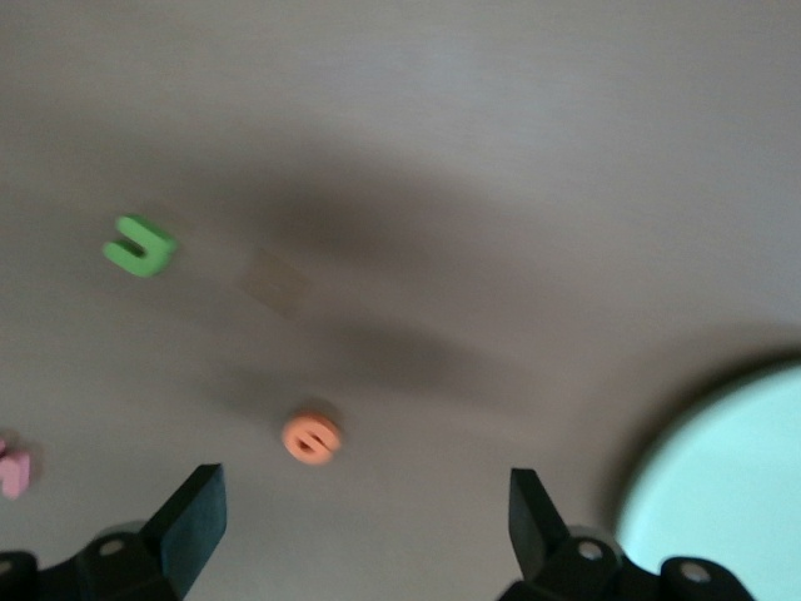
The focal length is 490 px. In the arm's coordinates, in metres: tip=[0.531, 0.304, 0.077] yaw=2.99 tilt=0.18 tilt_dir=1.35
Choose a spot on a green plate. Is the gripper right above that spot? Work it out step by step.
Green plate: at (726, 465)
Spot straight below the gripper: (382, 373)
Error right in the picture ≈ 0.178 m
Error up in the picture ≈ -0.050 m
Picture right, in the arm's axes = (cos(yaw), sin(yaw)) = (cos(2.99), sin(2.99)) = (-0.989, 0.151)
Picture up, in the arm's axes = (-sin(yaw), cos(yaw)) = (-0.151, -0.989)
Move = error right × picture right + error up × picture up = 0.178 × (-0.989, 0.151) + (-0.050) × (-0.151, -0.989) = (-0.168, 0.076) m
New position = tip + move = (0.531, 0.304) + (-0.168, 0.076) = (0.363, 0.380) m
Length of the move = √((-0.168)² + 0.076²) = 0.184 m
Lined up (within 0.02 m)? 0.184 ≥ 0.02, so no
